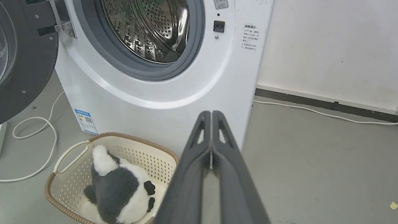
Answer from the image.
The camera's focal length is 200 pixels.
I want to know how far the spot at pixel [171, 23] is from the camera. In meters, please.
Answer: 0.775 meters
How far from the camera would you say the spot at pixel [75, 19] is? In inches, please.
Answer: 20.2 inches
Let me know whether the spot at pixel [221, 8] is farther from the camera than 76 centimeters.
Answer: nope
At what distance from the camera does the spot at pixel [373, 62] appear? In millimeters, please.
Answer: 778 millimeters
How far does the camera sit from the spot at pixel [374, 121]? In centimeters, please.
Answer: 89.0 centimeters
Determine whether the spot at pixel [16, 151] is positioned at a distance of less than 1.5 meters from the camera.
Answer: yep
